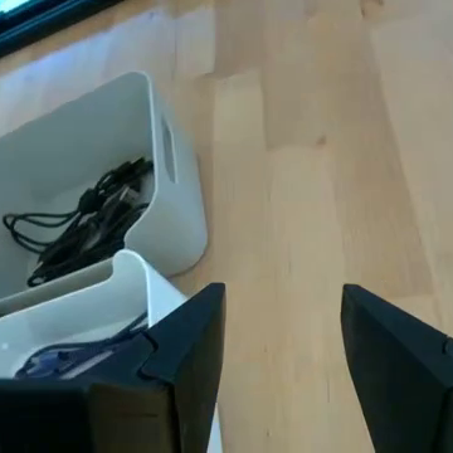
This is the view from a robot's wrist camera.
Q1. Is the white bin at x=29, y=174 positioned to the left or right of the gripper in this frame?
A1. left

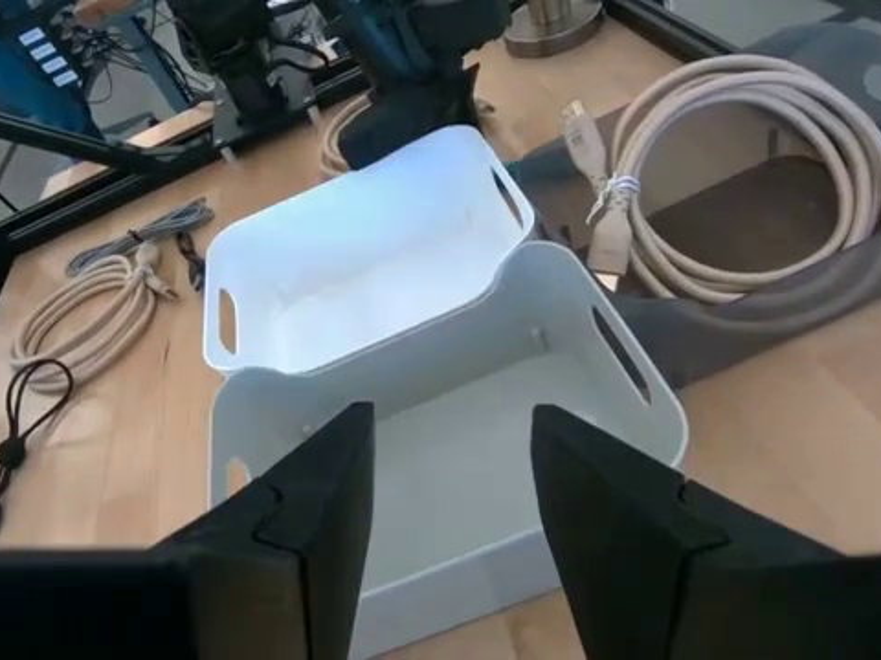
Q2. Is the white bin at x=518, y=351 positioned to the left or right of the gripper in this frame?
A2. right

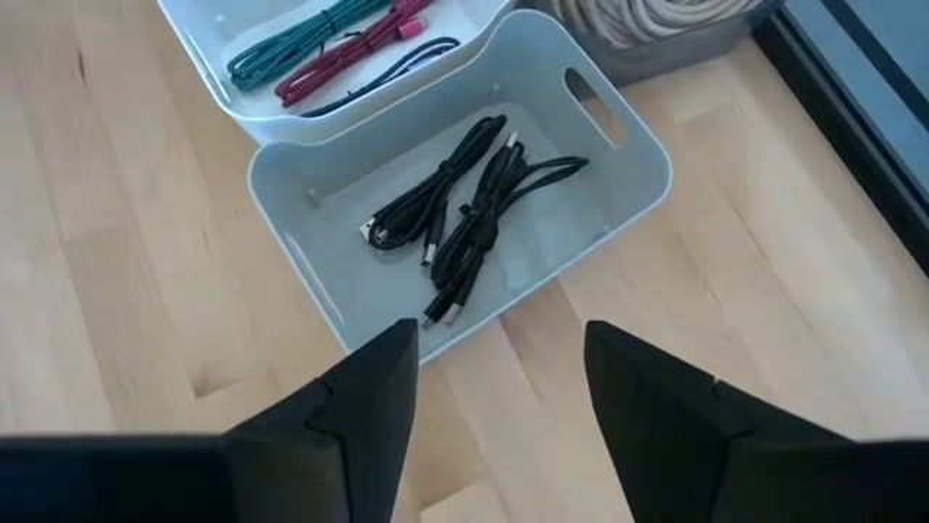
Q3. Is the white bin at x=218, y=26 positioned to the left or right of the gripper in this frame?
A3. left

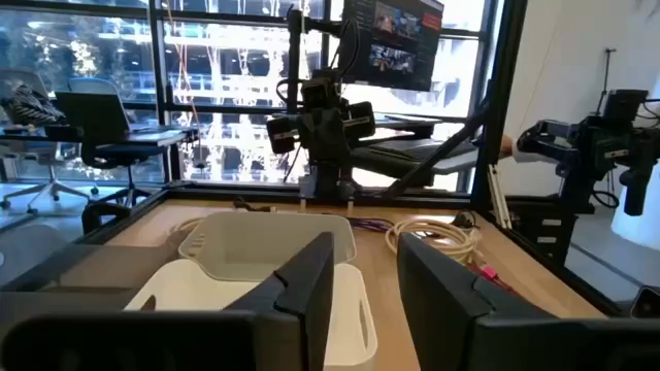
Q4. Is the white bin at x=184, y=290 positioned to the left or right of the gripper in this frame?
A4. left

